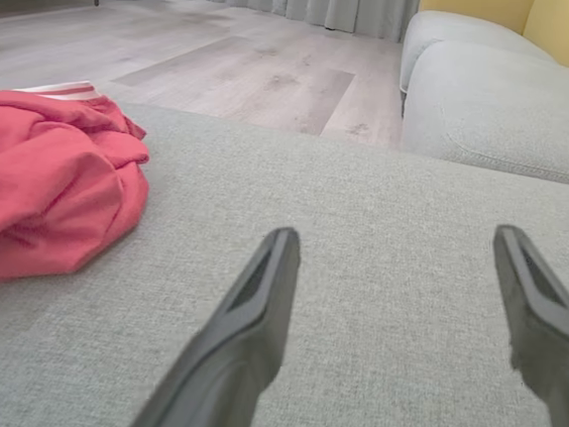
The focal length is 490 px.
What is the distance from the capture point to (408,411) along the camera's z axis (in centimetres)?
21.3

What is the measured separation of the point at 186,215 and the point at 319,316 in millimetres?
120

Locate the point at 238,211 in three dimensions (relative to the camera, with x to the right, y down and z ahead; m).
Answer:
(-0.029, -0.001, 0.342)

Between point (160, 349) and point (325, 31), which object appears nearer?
point (160, 349)

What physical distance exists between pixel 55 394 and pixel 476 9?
2.840m

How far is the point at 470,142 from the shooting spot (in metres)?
0.679

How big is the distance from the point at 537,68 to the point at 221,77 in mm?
1224

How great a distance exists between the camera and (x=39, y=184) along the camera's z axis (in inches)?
9.88

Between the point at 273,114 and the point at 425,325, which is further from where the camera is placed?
the point at 273,114

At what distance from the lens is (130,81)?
1.796 metres

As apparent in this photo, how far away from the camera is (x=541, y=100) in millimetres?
848

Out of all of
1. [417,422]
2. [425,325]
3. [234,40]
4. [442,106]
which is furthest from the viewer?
[234,40]

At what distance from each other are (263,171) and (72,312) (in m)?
0.187

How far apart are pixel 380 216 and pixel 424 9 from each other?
8.926 ft

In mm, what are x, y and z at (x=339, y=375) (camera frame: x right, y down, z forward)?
(25, 75, 229)

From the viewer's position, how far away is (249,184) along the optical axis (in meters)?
0.380

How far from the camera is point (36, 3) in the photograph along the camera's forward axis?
2.687 metres

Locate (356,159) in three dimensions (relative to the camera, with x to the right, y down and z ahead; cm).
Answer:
(6.6, -4.9, 45.1)

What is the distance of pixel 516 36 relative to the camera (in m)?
1.993

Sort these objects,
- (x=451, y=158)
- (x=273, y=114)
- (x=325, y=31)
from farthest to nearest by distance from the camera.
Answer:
(x=325, y=31), (x=273, y=114), (x=451, y=158)

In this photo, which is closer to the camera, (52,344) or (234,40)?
(52,344)

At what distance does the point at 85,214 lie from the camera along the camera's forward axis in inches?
10.92

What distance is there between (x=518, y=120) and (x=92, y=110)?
2.029 ft
